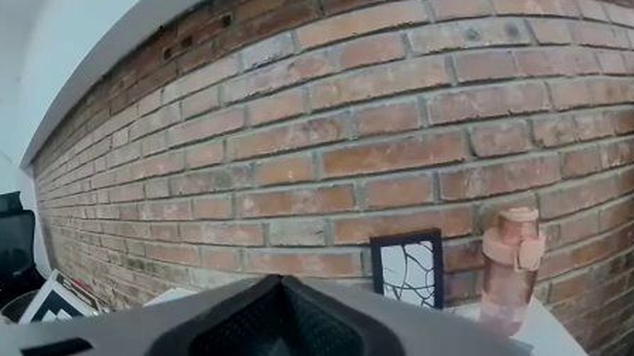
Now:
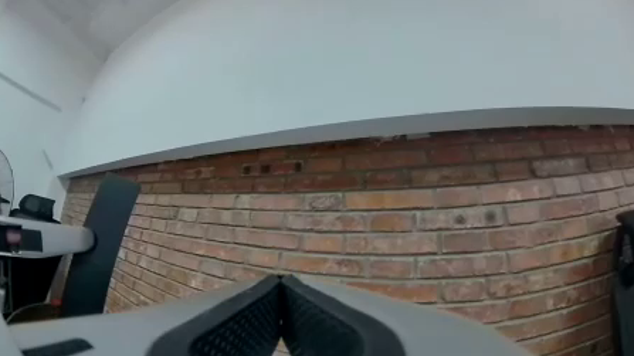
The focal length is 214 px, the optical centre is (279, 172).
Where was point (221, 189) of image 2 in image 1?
[145, 90]
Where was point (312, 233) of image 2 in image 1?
[260, 98]
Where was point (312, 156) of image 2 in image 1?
[242, 2]
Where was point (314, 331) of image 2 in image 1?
on the gripper
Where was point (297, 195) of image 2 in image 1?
[230, 55]
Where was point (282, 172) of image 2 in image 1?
[208, 35]
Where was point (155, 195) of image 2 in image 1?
[90, 133]
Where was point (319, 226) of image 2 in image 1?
[267, 85]
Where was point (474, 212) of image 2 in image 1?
[489, 24]
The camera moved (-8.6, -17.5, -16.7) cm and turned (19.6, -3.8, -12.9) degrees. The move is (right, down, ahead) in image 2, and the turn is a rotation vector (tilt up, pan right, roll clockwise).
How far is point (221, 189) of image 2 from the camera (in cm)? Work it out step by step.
Match in image 1: (145, 90)
Lens distortion: too large to triangulate
Estimated depth ≈ 77.7 cm
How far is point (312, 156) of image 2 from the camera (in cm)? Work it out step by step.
Match in image 1: (242, 2)
Lens distortion: too large to triangulate
Estimated depth ≈ 66.6 cm
